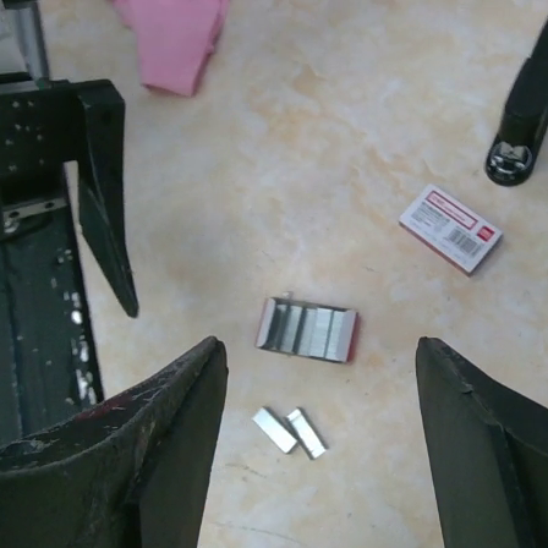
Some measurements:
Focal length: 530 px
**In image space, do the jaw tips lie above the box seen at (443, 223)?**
no

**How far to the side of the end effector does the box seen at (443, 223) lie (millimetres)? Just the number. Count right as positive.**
+83

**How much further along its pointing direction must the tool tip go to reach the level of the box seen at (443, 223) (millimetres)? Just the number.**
204

